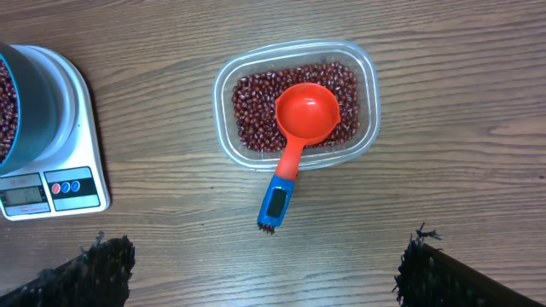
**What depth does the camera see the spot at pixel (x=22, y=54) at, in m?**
0.296m.

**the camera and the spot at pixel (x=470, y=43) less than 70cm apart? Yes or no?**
Yes.

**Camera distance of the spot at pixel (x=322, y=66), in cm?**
29.5cm.

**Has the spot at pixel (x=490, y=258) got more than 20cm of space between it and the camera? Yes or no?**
Yes.

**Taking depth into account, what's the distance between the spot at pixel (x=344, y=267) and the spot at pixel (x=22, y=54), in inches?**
17.3in.

